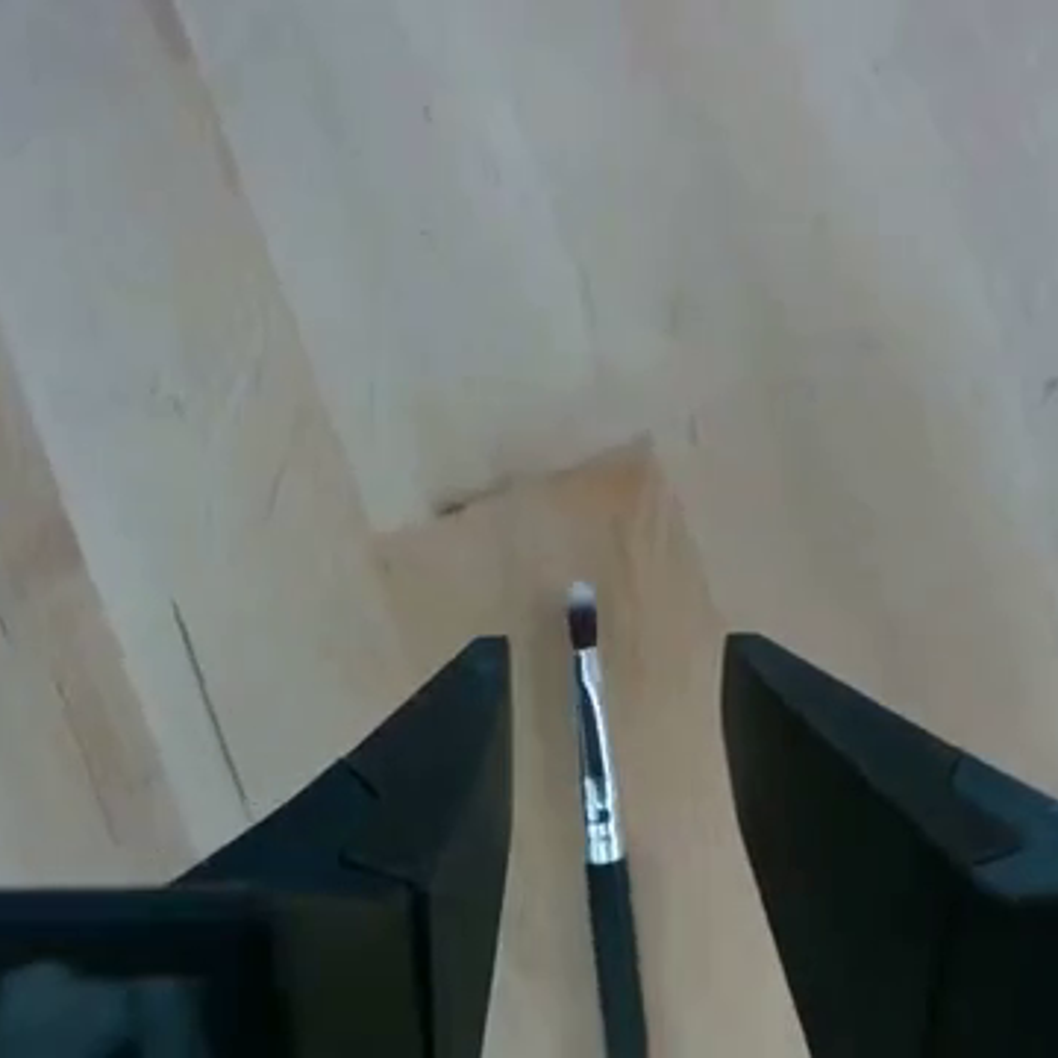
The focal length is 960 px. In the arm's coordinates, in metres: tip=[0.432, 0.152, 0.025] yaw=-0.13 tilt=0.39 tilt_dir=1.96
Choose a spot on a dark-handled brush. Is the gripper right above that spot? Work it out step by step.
Dark-handled brush: at (612, 906)
Where the gripper would land: (658, 647)
Gap right in the picture ≈ -0.006 m
Gap up in the picture ≈ -0.037 m
Picture right, in the arm's axes = (cos(yaw), sin(yaw)) = (cos(-0.13), sin(-0.13)) = (0.992, -0.130)
Picture up, in the arm's axes = (-sin(yaw), cos(yaw)) = (0.130, 0.992)
Move = gap right × picture right + gap up × picture up = -0.006 × (0.992, -0.130) + (-0.037) × (0.130, 0.992) = (-0.011, -0.036) m
Target = tip + move = (0.432, 0.152) + (-0.011, -0.036) = (0.421, 0.116) m
Length of the move = √((-0.011)² + (-0.036)²) = 0.038 m
Lined up (within 0.02 m)? 0.038 ≥ 0.02, so no
